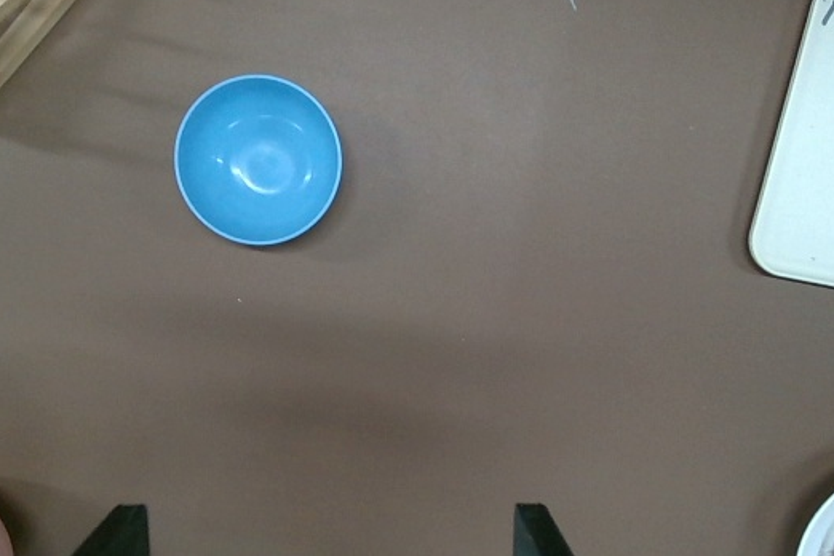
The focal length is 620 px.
**how far do I still have to push forward to be even with the glossy blue bowl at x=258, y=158
Roughly is fine. Answer in a sentence.**
Counting only the direction the gripper points, the glossy blue bowl is ahead of the jaw tips by 38 centimetres.

**Looking at the image, is the glossy blue bowl situated on the gripper's left or right? Answer in a sentence.**
To center on the glossy blue bowl, the arm must translate left.

**What's the image-vertical offset of the glossy blue bowl from the gripper's line in the wrist camera? Roughly is fine. Answer in a sentence.**
For the arm to point straight at the glossy blue bowl, its up/down shift in the gripper's own frame is 14 centimetres up.

